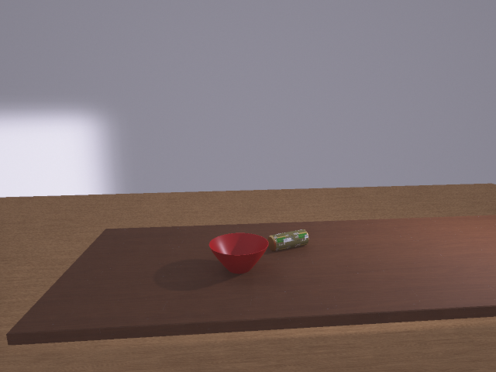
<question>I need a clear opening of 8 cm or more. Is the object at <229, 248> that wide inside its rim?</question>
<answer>yes</answer>
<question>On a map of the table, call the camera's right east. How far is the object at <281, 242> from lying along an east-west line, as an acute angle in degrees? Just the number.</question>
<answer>26</answer>
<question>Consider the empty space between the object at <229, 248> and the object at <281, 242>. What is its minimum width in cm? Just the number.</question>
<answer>8</answer>
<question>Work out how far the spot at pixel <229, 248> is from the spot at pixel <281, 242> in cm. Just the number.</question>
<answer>17</answer>
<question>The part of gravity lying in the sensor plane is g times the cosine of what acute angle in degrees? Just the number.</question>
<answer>12</answer>
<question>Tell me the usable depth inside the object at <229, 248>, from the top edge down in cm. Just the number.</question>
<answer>7</answer>
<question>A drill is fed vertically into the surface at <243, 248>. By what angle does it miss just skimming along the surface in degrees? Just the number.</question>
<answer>35</answer>
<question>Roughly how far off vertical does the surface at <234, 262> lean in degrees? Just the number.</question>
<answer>33</answer>
